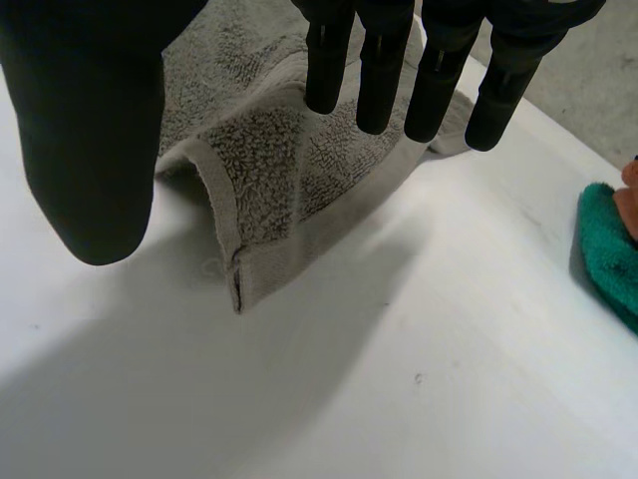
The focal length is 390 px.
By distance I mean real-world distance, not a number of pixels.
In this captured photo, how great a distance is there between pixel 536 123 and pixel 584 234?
0.293 m

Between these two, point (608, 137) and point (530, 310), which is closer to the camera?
point (530, 310)

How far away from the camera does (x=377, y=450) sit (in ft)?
0.435

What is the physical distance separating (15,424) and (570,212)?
1.341 feet

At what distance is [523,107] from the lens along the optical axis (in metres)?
0.556

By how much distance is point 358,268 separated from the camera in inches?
7.30

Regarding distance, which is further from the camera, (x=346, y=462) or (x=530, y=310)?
(x=530, y=310)

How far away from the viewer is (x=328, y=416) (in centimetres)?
13.3

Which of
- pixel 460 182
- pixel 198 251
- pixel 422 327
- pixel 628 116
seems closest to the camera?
pixel 198 251

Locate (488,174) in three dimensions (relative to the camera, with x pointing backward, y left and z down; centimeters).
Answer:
(-32.6, -14.4, -5.2)

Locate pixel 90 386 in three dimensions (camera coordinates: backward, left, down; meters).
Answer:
(-0.109, 0.063, 0.042)

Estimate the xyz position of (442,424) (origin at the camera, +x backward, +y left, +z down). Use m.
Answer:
(-0.151, -0.049, 0.073)

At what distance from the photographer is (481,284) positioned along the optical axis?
0.727 feet

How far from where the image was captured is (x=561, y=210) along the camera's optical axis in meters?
0.348

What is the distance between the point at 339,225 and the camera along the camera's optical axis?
19.2cm

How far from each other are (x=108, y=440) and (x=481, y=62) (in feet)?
2.261

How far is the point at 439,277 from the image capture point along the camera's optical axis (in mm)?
208

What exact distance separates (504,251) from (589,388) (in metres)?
0.089

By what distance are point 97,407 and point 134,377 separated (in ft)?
0.038

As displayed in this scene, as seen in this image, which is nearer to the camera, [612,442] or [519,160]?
[612,442]

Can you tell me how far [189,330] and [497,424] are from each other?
131 millimetres

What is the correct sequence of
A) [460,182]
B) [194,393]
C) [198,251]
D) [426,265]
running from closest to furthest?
1. [194,393]
2. [198,251]
3. [426,265]
4. [460,182]

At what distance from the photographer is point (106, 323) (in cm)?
12.1
